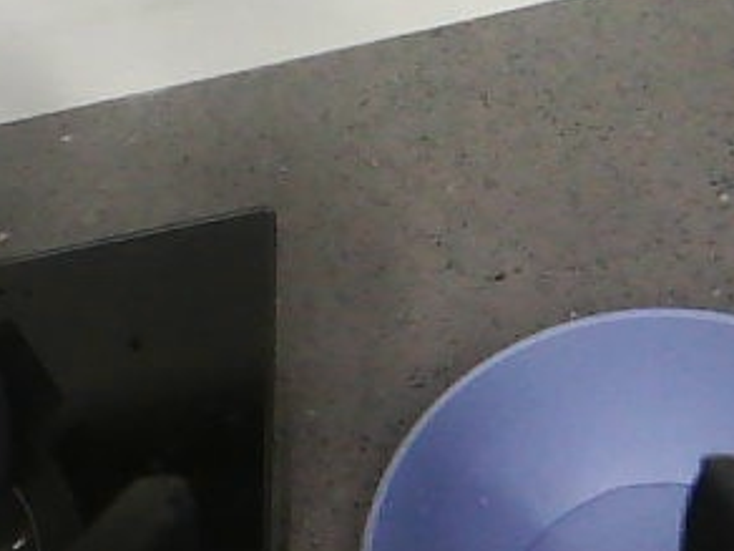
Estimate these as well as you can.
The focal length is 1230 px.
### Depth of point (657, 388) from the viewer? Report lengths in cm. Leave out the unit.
36.0

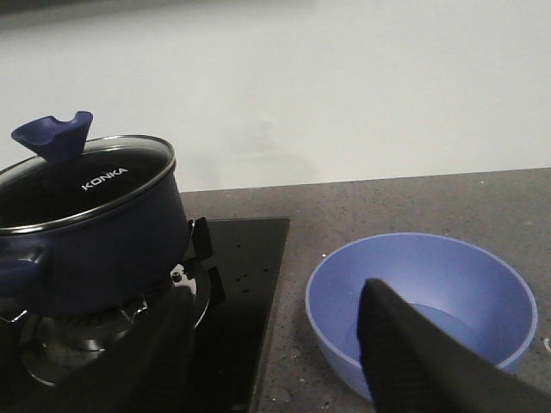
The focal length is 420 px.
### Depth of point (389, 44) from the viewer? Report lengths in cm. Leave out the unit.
51.0

